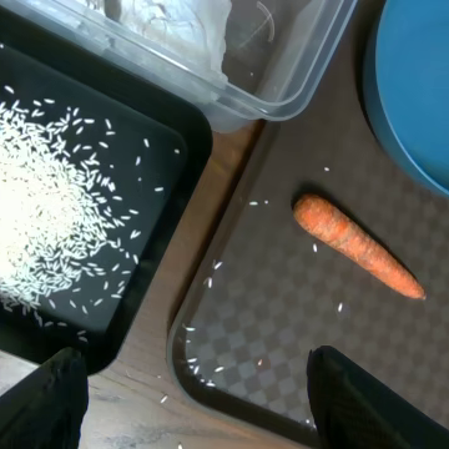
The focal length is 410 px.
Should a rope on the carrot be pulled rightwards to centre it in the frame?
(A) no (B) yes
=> (A) no
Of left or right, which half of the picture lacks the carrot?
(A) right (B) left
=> (B) left
